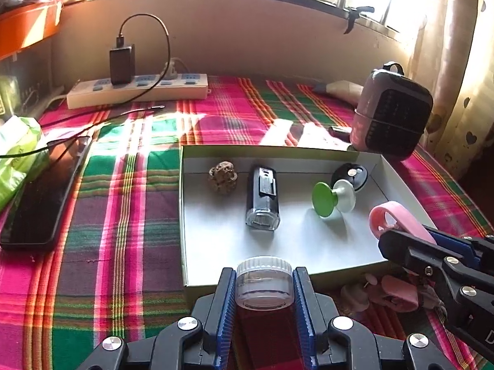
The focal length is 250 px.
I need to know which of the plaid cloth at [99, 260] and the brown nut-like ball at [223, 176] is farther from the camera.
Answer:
The brown nut-like ball
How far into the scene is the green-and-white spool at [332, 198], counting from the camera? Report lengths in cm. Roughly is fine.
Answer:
23cm
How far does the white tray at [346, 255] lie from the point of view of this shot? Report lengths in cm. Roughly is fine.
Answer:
22cm
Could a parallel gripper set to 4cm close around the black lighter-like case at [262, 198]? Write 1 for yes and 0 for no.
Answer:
1
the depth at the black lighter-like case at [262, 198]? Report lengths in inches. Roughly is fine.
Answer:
9in
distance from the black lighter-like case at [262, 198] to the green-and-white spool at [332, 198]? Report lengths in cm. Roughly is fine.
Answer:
6cm
